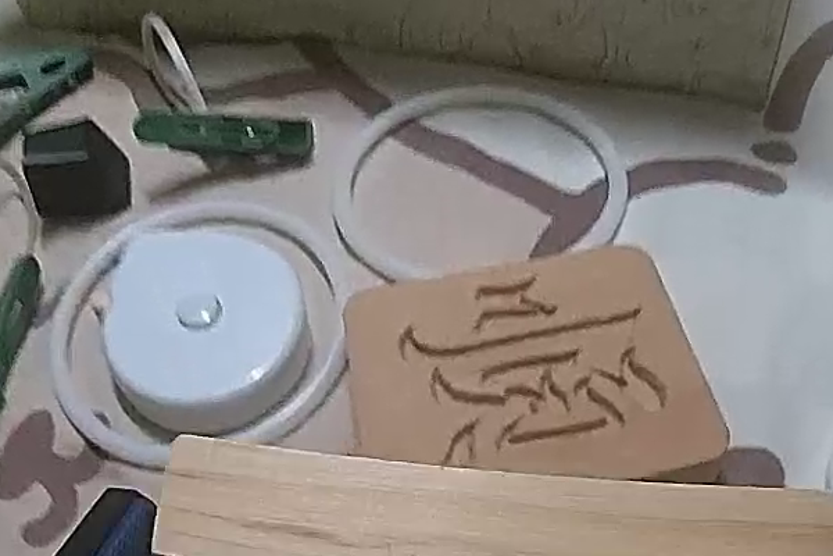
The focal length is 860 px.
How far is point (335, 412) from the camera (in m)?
0.190
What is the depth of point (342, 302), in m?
0.209
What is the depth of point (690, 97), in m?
0.264
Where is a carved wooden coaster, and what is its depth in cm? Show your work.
Location: (560, 367)
Edges: (349, 364), (699, 364)
Size in the image = 699 − 349 = 350 px
Physical size ≈ 7.5 cm
Depth = focal length × physical size / size in the image = 860 × 7.5 / 350 = 18.4 cm
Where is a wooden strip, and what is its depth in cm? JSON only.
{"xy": [243, 510], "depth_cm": 10.5}
